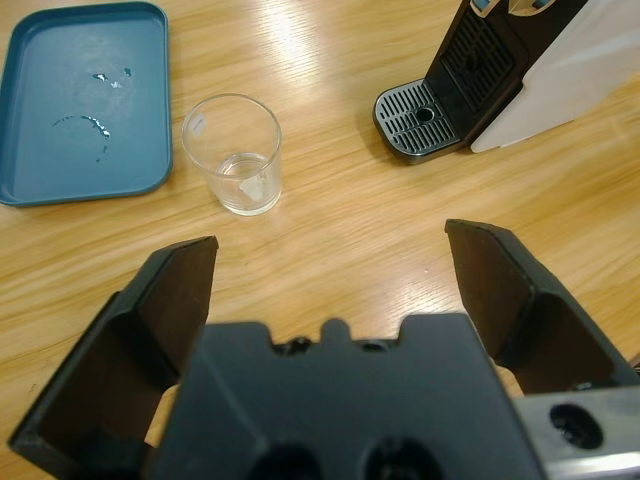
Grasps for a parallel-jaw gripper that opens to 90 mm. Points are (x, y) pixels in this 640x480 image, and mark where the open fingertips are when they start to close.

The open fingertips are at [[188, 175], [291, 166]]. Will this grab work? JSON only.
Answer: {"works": true}

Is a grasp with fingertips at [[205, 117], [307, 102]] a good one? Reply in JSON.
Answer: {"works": false, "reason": "slips"}

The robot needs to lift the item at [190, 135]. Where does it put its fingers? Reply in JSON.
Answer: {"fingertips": [[181, 158], [287, 135]]}

